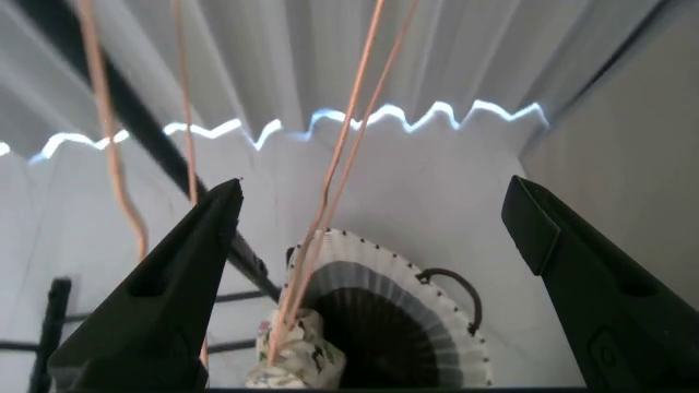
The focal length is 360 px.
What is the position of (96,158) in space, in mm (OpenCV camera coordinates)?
(-919, -144, 1287)

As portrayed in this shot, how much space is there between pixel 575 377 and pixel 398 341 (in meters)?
0.54

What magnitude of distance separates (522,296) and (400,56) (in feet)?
2.76

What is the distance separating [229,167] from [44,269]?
0.66 metres

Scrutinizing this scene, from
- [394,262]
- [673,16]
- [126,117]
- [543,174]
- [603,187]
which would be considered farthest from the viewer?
[543,174]

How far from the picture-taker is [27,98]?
1.11 m

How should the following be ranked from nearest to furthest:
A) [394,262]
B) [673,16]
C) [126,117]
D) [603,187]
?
[126,117], [394,262], [673,16], [603,187]

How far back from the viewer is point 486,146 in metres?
1.34

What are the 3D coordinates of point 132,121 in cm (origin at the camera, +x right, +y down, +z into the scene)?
(-15.3, -5.4, 25.1)

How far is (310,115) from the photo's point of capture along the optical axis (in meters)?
1.29

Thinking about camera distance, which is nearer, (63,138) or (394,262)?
(394,262)

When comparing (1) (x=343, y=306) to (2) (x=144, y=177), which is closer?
(1) (x=343, y=306)

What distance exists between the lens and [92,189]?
123.7cm

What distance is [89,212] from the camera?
1.20m

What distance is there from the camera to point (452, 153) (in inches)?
52.29

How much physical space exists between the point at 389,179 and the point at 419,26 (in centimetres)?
51.1

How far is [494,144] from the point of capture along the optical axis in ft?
4.40

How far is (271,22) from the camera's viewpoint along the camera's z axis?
3.012 feet

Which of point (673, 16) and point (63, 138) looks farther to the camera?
point (63, 138)

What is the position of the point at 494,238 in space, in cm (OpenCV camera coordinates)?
(49.2, 13.6, 118.0)

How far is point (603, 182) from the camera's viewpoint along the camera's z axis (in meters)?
1.02

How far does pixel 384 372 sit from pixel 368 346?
8.0cm

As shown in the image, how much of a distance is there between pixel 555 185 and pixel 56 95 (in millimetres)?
1638
